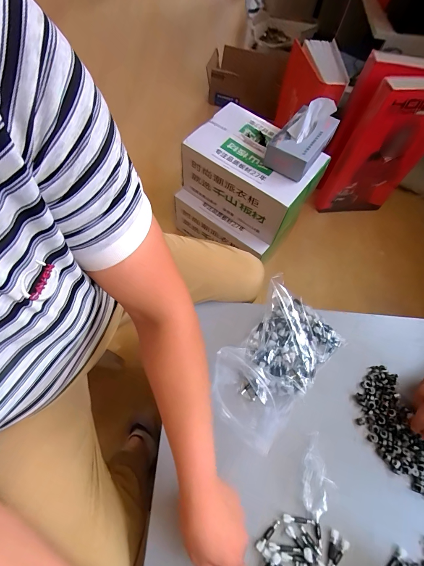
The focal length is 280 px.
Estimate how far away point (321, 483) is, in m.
0.414
